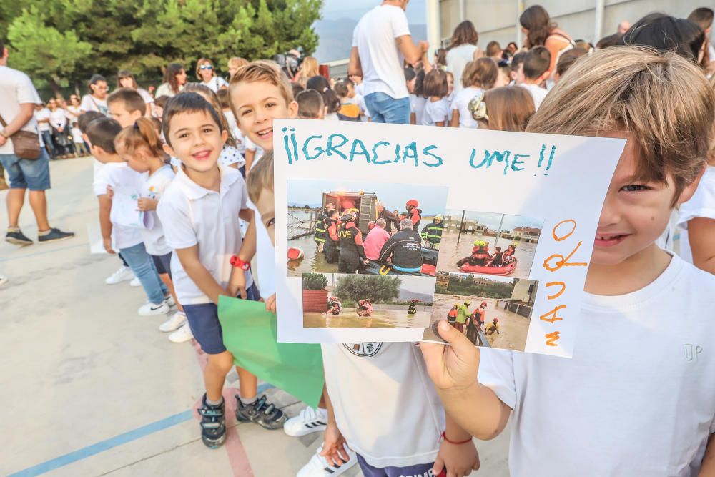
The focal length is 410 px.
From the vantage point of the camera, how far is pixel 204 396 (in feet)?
5.64

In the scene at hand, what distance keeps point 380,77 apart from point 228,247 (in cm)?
202

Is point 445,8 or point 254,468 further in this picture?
point 445,8

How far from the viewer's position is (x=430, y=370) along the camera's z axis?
69 centimetres

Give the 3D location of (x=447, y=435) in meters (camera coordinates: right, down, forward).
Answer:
(0.19, 0.42, 0.89)

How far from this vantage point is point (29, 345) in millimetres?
2490

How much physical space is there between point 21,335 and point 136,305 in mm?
660

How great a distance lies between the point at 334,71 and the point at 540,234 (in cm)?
2085

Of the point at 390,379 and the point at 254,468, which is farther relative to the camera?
the point at 254,468

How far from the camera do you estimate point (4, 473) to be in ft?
5.28

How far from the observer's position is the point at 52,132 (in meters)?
11.1

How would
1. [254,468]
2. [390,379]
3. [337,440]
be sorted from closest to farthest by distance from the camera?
[390,379], [337,440], [254,468]

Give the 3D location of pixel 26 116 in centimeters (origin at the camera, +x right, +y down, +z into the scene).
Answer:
(-289, -107, 363)

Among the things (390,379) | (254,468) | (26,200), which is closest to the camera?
(390,379)

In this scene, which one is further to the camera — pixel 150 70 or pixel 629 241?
pixel 150 70

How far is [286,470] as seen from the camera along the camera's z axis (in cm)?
151

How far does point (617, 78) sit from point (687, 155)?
0.49 feet

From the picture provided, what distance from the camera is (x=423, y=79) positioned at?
488 cm

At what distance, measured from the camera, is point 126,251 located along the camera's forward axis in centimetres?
253

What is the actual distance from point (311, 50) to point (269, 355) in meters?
25.5

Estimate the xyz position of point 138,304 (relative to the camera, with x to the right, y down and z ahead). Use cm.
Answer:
(-152, 45, 287)

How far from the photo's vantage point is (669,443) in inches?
26.5

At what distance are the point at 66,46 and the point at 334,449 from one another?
21412mm
